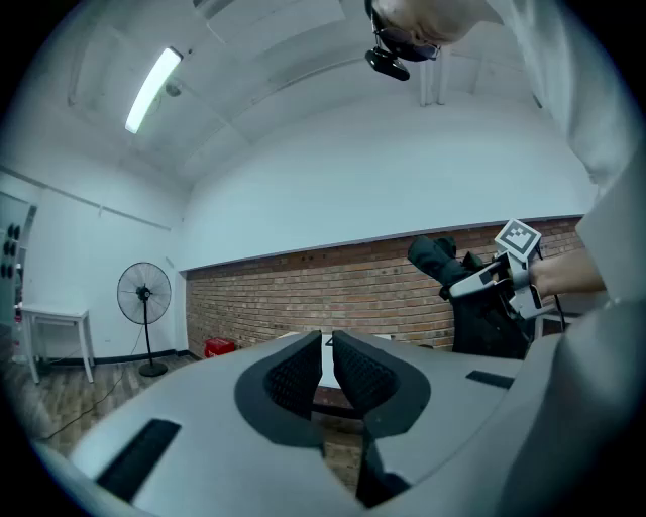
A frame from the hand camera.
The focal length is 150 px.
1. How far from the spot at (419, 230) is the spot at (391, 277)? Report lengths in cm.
36.8
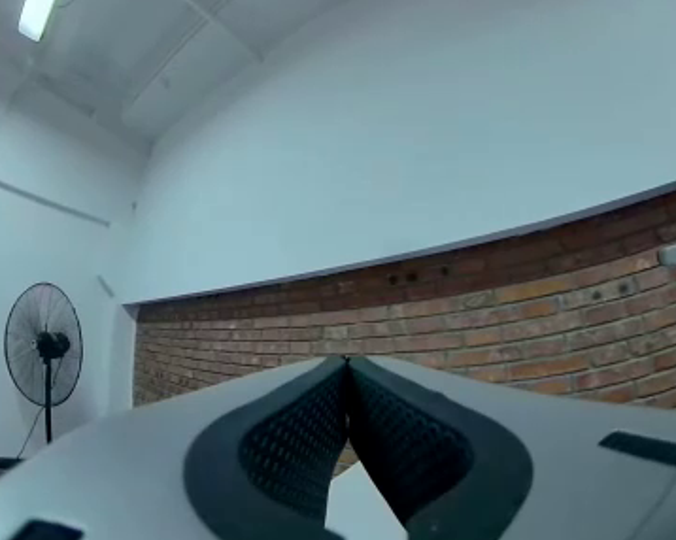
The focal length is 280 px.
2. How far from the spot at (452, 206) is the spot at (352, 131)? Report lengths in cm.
54.6
